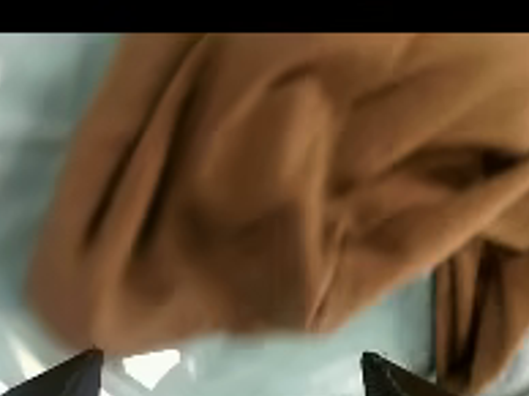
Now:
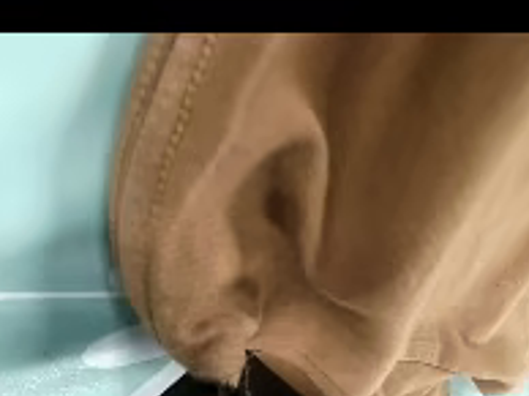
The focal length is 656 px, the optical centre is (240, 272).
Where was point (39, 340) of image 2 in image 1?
out of view
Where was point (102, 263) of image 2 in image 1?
out of view
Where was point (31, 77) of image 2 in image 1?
out of view
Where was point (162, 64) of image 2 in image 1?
out of view
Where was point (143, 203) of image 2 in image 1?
out of view
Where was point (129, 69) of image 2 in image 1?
out of view
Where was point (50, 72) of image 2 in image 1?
out of view
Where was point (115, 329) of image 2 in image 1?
out of view
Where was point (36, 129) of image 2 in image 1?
out of view
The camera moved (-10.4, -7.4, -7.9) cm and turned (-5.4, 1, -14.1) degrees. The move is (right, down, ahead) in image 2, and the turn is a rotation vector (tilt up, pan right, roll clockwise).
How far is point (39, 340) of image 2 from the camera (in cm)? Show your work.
In image 1: out of view, so can't triangulate
Depth by eye ~ 13.6 cm
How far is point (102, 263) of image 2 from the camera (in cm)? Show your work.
In image 1: out of view, so can't triangulate
Depth by eye ~ 13.4 cm
